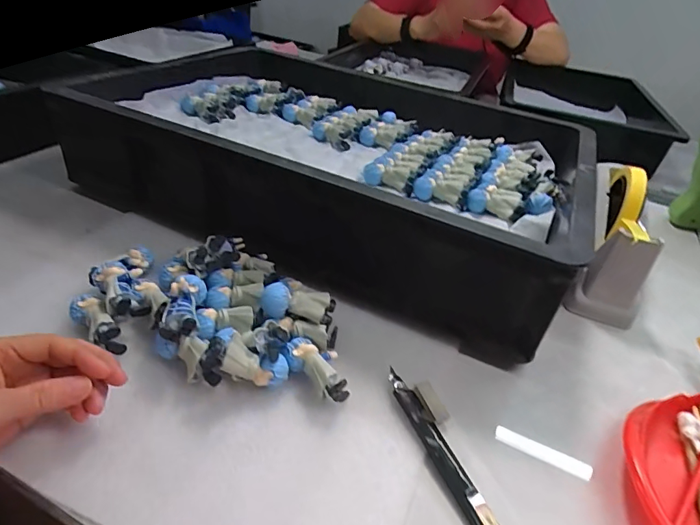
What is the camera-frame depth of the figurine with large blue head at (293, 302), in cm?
37.6
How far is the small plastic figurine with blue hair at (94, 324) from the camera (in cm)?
36.1
